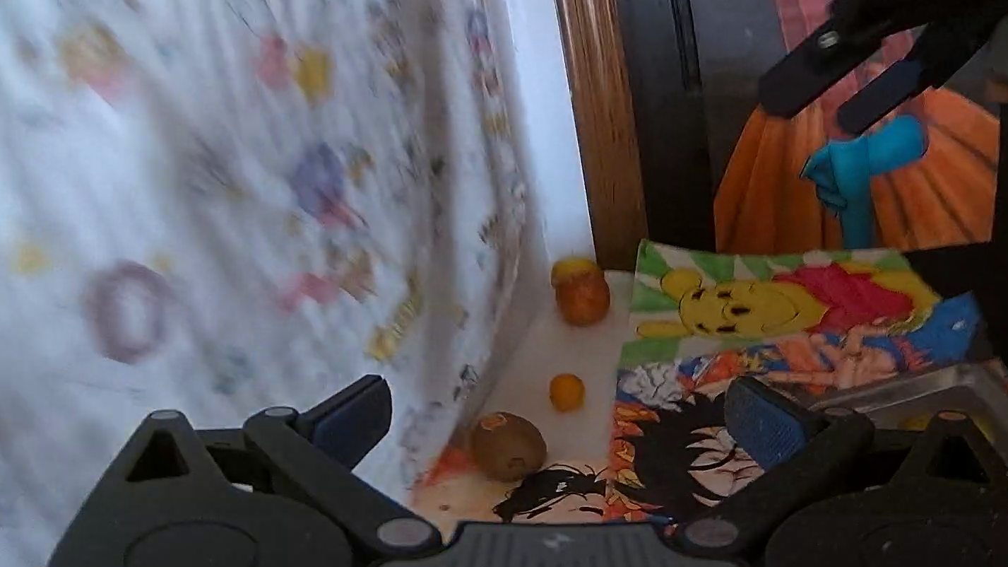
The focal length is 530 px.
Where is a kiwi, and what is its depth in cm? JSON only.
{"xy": [508, 447], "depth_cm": 36.3}
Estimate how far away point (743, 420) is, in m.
0.12
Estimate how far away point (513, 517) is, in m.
0.34
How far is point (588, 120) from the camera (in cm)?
64.9
